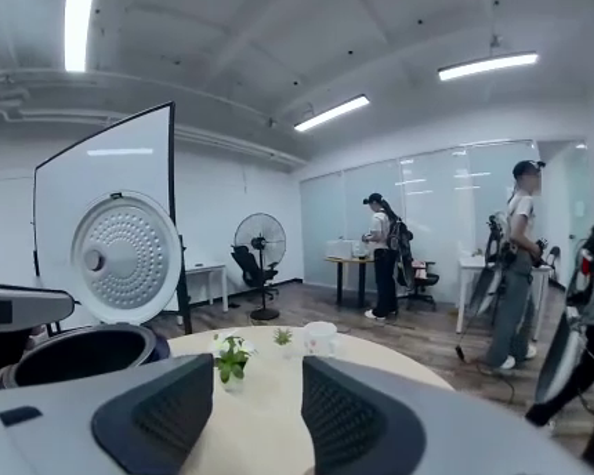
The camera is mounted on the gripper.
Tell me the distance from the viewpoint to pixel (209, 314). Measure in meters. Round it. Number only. 2.8
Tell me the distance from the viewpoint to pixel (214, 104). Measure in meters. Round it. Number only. 3.1
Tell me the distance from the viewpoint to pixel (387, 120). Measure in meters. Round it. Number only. 3.5
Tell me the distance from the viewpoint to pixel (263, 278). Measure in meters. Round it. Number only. 3.1
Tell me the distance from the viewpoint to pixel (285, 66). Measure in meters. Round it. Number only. 2.8
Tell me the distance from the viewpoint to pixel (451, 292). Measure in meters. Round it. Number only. 2.9
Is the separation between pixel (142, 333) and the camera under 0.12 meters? No
